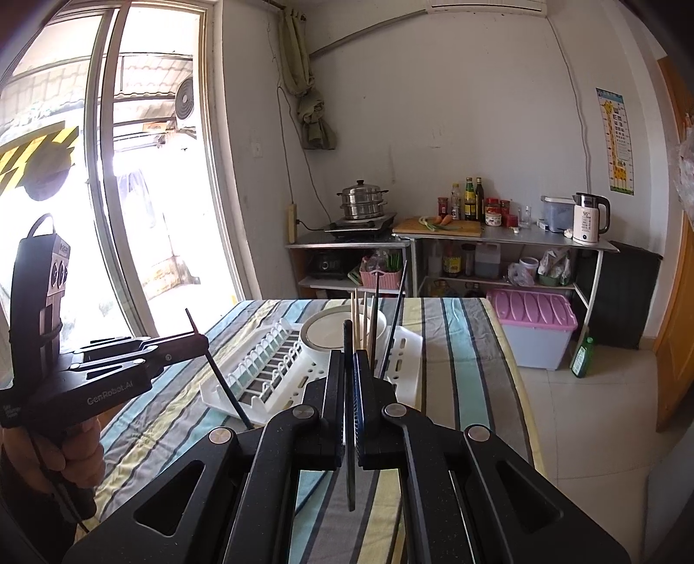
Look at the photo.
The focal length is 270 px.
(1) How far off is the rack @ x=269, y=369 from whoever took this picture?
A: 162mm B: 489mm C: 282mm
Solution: B
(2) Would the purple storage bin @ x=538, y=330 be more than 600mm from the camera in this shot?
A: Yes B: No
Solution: A
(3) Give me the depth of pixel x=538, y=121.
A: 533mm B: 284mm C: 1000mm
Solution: C
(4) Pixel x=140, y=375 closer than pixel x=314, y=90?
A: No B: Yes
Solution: B
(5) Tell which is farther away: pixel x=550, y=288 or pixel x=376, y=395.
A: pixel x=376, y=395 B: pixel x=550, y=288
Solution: B
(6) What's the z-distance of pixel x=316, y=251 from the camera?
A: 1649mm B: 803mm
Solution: A
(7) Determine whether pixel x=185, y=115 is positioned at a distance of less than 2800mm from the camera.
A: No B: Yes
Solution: B
